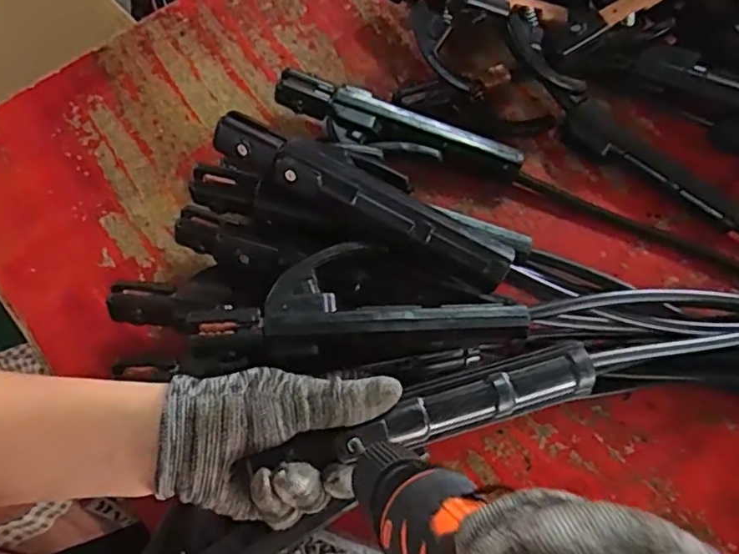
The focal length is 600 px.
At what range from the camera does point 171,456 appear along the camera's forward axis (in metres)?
0.288

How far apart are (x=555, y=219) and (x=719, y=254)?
13.2cm

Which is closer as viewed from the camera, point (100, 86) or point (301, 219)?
point (301, 219)

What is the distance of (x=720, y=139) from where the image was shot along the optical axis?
0.504 meters

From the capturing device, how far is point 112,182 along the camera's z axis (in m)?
0.477

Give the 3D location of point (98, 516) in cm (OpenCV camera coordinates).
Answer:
(-20.4, 18.1, 44.8)

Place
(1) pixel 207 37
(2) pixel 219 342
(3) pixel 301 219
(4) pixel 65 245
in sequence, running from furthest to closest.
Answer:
(1) pixel 207 37 > (4) pixel 65 245 > (3) pixel 301 219 > (2) pixel 219 342

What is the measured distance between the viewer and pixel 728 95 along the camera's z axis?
47.8 centimetres

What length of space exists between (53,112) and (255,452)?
1.185ft

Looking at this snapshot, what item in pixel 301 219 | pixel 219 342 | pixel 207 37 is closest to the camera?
pixel 219 342

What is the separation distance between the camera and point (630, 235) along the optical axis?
0.495 meters

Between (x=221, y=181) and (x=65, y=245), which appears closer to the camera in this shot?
(x=221, y=181)

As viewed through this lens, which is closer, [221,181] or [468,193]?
[221,181]

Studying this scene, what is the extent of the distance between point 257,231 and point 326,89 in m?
0.135

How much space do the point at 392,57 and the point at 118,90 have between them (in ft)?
0.763

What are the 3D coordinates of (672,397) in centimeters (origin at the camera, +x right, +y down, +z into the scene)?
(23.1, 9.2, 46.8)

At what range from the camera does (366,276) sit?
1.281ft

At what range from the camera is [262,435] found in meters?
0.290

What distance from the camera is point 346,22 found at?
0.526 meters

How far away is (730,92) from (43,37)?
0.703m

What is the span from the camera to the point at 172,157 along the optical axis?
483mm

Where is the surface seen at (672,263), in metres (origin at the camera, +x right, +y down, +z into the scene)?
(0.243, -0.011, 0.493)

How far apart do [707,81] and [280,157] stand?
346 mm
